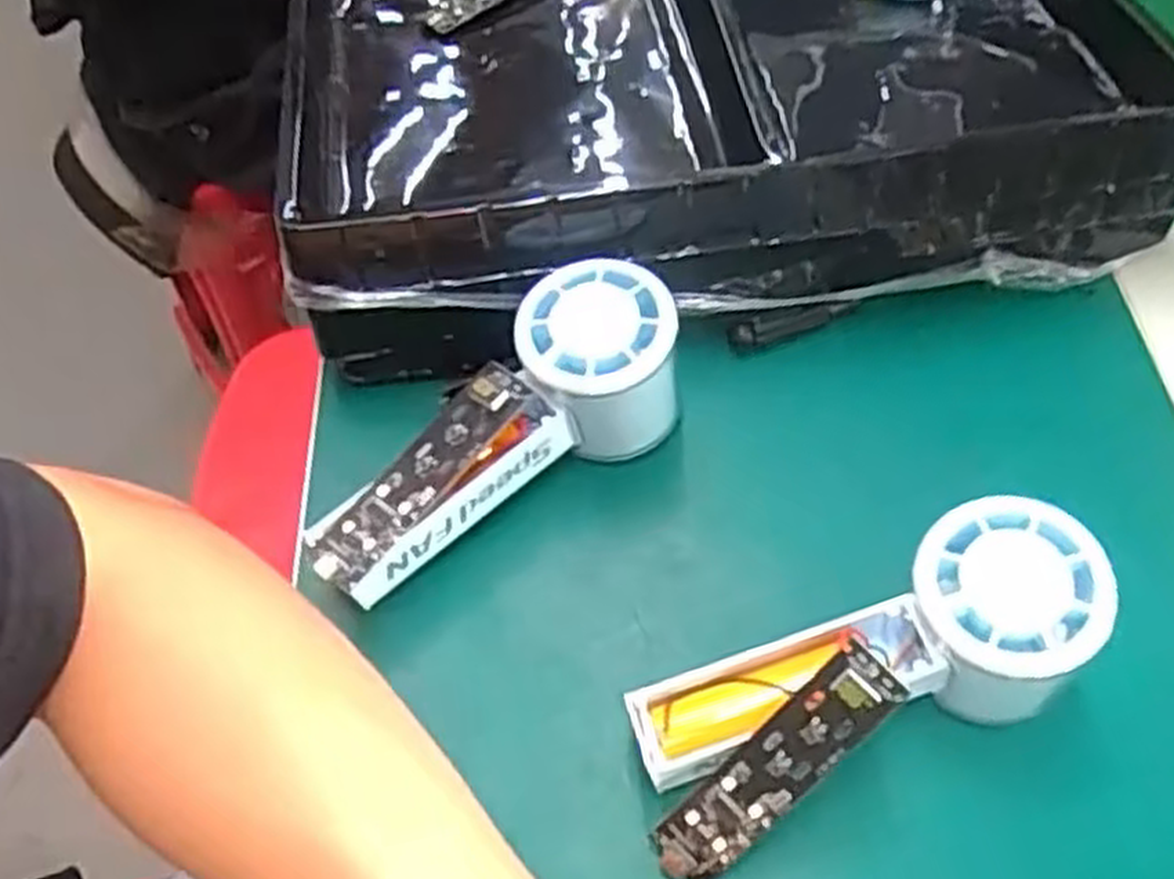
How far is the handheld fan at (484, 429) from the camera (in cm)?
37.2
